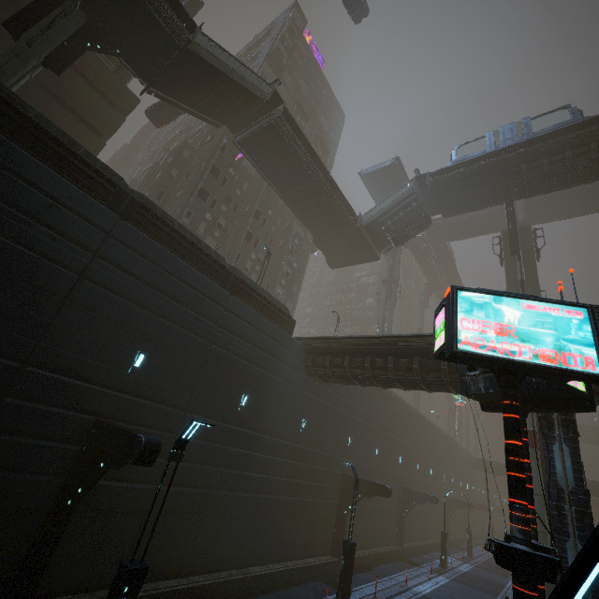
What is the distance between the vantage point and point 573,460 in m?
10.8

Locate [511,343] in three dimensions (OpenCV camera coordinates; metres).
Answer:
(4.00, 0.84, 5.65)

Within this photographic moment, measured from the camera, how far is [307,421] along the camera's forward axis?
778 inches

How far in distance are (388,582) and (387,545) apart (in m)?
11.3

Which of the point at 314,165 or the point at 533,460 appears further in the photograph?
the point at 314,165

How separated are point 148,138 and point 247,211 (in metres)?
49.6

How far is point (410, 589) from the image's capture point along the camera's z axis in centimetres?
1789

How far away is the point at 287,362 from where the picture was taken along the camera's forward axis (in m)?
18.7

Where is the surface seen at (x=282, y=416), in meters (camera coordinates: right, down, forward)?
(-1.05, 7.04, 18.09)

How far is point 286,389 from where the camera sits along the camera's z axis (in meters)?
18.4

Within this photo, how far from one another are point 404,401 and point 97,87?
138 feet

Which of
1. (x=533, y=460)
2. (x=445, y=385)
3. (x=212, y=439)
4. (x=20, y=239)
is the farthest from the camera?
(x=533, y=460)

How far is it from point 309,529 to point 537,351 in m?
19.6

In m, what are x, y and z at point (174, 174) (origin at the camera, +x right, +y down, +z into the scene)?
(-12.49, -12.49, 29.94)

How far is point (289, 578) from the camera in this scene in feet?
48.7

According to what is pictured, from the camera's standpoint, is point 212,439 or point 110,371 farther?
point 212,439

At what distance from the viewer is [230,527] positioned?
1447 cm

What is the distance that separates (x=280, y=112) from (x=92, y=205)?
1534 cm

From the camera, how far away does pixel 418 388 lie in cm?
1667

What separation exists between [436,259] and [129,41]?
165 feet

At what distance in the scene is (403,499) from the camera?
29.4m

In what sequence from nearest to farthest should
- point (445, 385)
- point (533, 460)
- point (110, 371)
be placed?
point (110, 371)
point (445, 385)
point (533, 460)

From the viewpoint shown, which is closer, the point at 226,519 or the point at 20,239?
the point at 20,239
